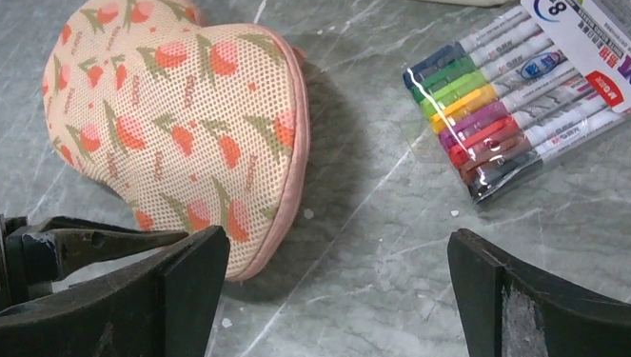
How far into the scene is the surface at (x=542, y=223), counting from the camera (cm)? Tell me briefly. From where the picture was taken, the surface at (x=542, y=223) is about 21.2 cm away.
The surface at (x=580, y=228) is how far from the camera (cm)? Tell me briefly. In this image, the depth of the surface at (x=580, y=228) is roughly 20.3 cm.
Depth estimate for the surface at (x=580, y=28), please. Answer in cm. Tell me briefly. The surface at (x=580, y=28) has a depth from the camera of 21.9 cm.
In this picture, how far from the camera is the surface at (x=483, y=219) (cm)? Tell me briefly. The distance from the camera to the surface at (x=483, y=219) is 22.7 cm.
